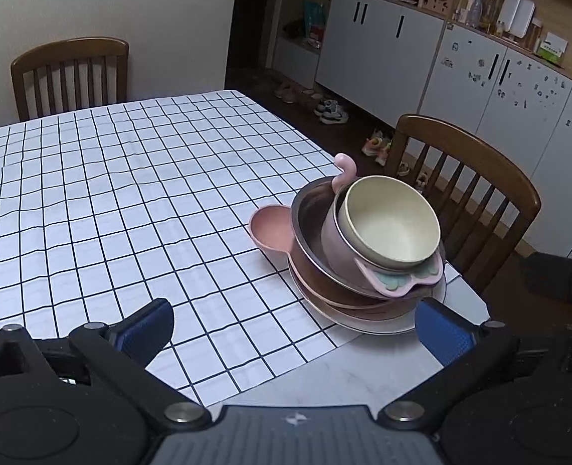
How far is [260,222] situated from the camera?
0.441 m

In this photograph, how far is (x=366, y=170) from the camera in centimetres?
221.3

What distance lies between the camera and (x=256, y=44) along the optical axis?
3133 millimetres

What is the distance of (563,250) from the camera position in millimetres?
1570

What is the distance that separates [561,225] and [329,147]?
1499 millimetres

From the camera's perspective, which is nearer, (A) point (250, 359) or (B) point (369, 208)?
(A) point (250, 359)

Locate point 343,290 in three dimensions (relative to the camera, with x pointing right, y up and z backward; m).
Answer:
(0.057, -0.058, -0.369)

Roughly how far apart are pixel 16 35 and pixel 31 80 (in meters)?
0.182

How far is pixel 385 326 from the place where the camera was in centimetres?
37.9

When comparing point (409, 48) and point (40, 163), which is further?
point (409, 48)

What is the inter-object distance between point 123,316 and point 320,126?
2402mm

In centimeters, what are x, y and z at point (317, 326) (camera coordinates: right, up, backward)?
(3.4, -10.4, -40.6)

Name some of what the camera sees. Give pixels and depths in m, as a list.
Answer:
- pink plate (267, 228): 0.443 m
- pale plate (375, 326): 0.377 m
- checked cloth (99, 203): 0.497 m
- cream bowl (392, 226): 0.419 m
- steel bowl (310, 228): 0.400 m
- table (350, 379): 0.358 m

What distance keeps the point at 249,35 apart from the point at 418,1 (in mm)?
1566

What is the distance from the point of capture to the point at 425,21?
6.075ft

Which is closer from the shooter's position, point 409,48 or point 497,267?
point 497,267

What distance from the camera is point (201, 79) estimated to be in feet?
4.879

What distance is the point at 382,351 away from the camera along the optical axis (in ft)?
1.277
